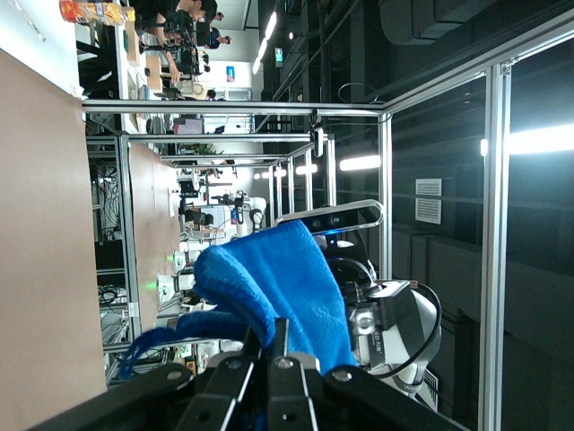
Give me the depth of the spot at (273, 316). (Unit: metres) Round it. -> About 0.15 metres.
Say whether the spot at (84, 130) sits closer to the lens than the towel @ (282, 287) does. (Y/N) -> N.
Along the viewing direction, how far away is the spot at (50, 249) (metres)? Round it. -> About 0.91 metres.
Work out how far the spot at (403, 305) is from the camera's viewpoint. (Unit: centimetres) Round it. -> About 35 centimetres.
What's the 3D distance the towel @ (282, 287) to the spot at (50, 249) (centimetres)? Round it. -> About 96 centimetres.
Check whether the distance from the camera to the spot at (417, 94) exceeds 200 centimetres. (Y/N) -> N.
